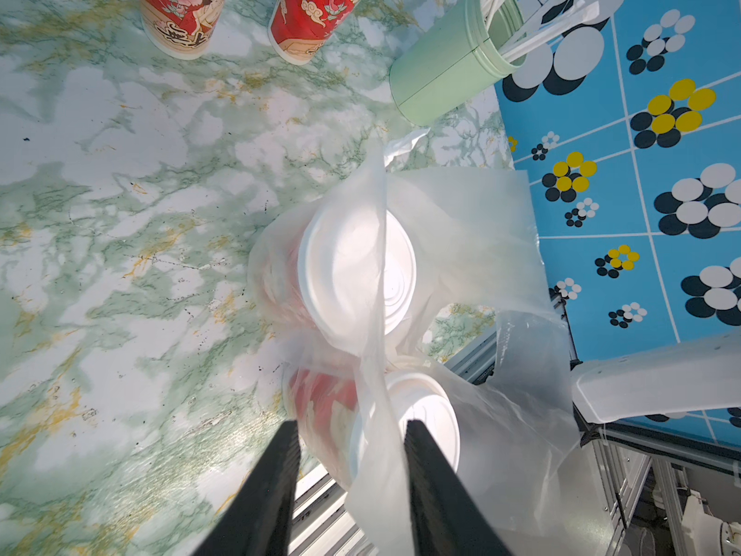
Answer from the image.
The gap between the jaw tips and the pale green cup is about 0.435m.
